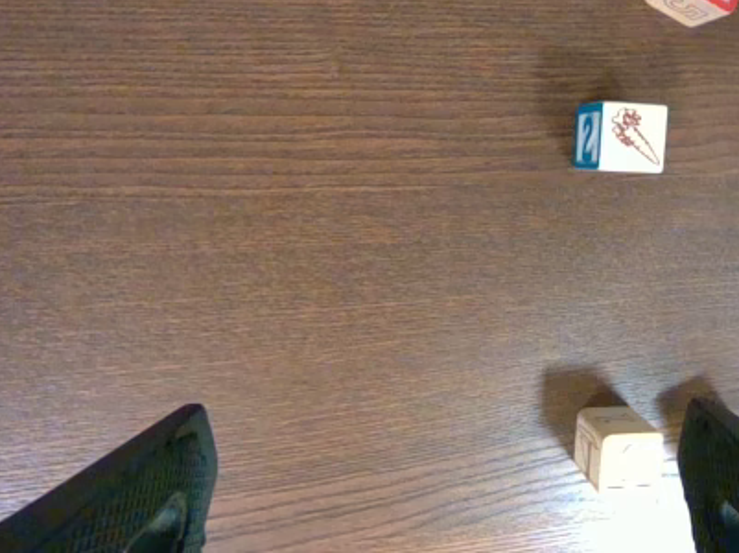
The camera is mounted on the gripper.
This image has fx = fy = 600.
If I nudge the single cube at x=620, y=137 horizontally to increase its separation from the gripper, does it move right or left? Right.
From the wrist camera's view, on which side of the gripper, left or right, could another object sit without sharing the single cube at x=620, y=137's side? Left.
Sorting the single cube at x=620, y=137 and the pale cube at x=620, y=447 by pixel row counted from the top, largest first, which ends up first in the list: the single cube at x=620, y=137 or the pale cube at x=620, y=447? The pale cube.
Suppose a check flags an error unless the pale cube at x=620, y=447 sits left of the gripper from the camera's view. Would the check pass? No.
